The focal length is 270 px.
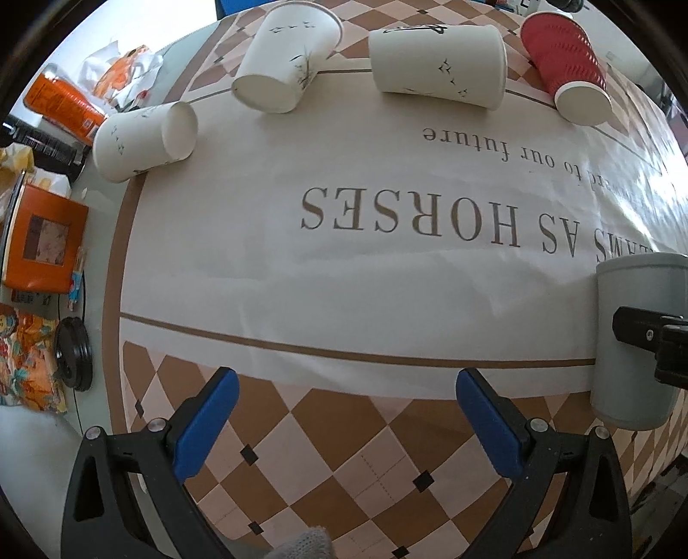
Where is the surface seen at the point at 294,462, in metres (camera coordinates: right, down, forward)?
(-0.034, 0.114, 0.148)

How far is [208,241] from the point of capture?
16.9 centimetres

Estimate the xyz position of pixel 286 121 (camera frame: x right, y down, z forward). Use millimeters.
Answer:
(-46, -132, 171)

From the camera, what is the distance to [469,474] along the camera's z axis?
132 millimetres

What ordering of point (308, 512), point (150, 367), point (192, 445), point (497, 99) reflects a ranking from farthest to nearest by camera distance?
point (150, 367) > point (308, 512) > point (497, 99) > point (192, 445)

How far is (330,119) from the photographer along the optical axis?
0.166 meters

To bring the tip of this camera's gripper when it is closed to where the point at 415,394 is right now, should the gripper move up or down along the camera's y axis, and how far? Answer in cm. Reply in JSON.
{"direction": "down", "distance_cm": 2.5}

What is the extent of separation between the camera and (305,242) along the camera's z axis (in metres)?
0.159

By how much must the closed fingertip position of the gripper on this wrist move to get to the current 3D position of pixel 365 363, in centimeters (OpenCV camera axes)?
(1.2, 0.6, 1.8)

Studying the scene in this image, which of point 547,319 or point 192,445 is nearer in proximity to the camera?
point 192,445

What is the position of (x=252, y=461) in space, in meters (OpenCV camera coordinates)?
(-0.067, 0.120, 0.152)

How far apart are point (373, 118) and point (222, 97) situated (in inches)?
6.09

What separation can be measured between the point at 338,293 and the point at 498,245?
0.104 metres

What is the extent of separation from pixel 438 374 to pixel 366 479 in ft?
0.278

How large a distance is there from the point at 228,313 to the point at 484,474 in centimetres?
20.8

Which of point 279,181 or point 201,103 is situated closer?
point 279,181

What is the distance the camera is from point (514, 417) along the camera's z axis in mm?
69

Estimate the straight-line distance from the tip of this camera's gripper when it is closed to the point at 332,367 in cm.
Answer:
2.3

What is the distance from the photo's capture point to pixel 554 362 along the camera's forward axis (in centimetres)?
13.1

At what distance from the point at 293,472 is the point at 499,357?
153 millimetres

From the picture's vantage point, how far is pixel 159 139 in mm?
139

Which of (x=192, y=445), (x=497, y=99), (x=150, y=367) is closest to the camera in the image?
(x=192, y=445)

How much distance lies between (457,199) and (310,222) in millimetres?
94

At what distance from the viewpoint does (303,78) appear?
5.56 inches

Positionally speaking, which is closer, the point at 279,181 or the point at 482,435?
the point at 482,435

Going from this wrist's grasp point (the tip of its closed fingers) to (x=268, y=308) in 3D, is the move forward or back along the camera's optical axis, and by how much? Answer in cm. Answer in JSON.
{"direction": "forward", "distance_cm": 2.8}

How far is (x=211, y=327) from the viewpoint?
163 millimetres
